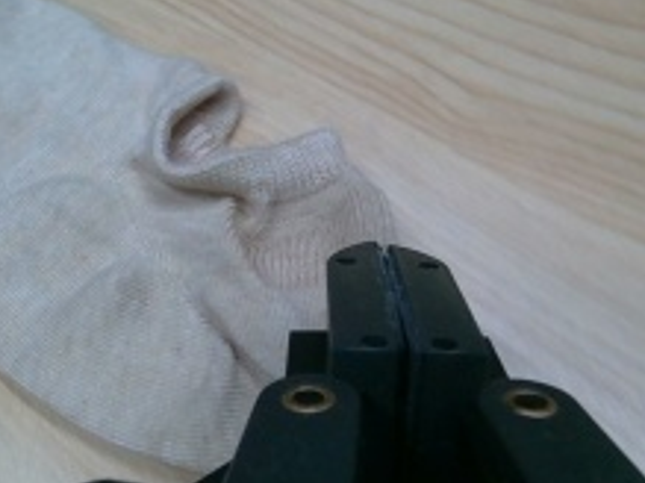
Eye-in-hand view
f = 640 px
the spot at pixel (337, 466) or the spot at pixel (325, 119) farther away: The spot at pixel (325, 119).
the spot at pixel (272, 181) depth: 5 in.
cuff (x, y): (287, 169)
